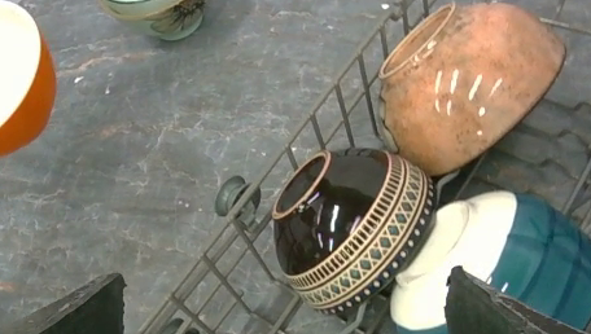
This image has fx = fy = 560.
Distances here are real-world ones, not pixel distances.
Query: Point <254, 282> is how far from point <46, 34>? Tell me briefly.
Result: approx 43.7 centimeters
Query: What's the range from the camera to point <218, 78>? Tell me briefly.
Result: Close to 54.8 centimeters.
Query: Does point <46, 34> appear closer to the camera than point <254, 282> in this picture? (Y/N)
Result: N
Query: Tell me how far into the scene point <182, 23> sits, measured from the camera. Answer in a sentence.
Result: It's about 55.6 centimeters away.
Query: Please verify whether the lens is less than 50 centimeters from point <411, 236>. (Y/N)
Result: Y
Query: How far does point <219, 55> lie from the point of view of this shot? Answer in a sentence.
Result: That's 56.8 centimeters.
